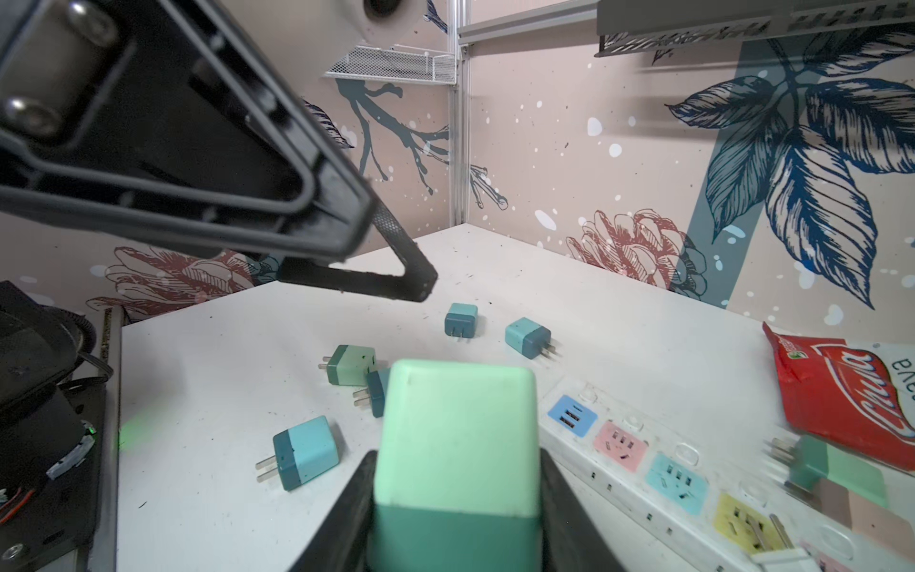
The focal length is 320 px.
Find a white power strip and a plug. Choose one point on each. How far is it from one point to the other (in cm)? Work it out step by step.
White power strip: at (687, 465), depth ≈ 25.2 cm
Plug: at (306, 455), depth ≈ 26.4 cm
Gap across the image ≈ 30.5 cm
Depth gap = 26.4 - 25.2 = 1.2 cm
Total distance = √(gap across the image² + depth gap²) = √(30.5² + 1.2²) = 30.5 cm
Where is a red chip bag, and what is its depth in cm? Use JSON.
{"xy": [827, 384], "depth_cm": 32.5}
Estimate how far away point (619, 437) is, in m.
0.275
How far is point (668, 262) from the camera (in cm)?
59.1
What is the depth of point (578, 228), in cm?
70.3
